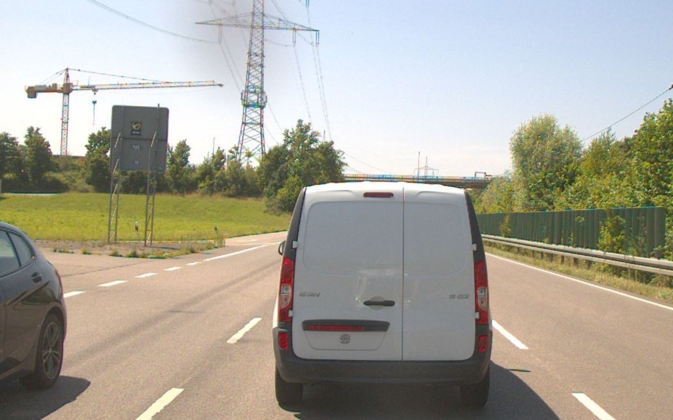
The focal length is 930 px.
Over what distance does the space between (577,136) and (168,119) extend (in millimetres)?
25699

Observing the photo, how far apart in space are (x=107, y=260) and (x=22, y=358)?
22150mm

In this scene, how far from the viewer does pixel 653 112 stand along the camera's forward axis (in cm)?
3069

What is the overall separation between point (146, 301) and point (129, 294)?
167cm

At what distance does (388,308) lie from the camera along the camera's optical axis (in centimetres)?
703

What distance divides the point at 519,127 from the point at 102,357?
46152 millimetres

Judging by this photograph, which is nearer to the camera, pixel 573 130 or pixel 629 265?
pixel 629 265

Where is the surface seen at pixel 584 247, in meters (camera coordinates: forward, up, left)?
(29.82, -1.18, -8.10)

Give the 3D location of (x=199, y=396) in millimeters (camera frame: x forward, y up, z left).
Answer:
(7805, -1483, 1133)

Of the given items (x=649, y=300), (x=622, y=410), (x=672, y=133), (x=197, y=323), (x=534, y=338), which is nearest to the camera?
(x=622, y=410)

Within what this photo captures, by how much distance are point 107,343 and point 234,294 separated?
7.11 meters

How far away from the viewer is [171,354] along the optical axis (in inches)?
403

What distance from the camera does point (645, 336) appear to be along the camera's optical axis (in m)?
12.3

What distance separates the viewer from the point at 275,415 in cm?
703

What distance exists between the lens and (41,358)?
317 inches

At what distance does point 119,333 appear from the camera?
1206 centimetres

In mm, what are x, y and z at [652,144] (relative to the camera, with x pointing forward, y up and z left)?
(29666, 2053, -10292)

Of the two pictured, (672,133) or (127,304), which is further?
(672,133)

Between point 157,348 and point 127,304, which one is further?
point 127,304

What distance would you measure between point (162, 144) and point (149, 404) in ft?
104

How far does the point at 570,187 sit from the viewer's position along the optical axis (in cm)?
4300

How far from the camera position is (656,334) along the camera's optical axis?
12461 millimetres

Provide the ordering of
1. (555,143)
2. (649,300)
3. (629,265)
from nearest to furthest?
1. (649,300)
2. (629,265)
3. (555,143)
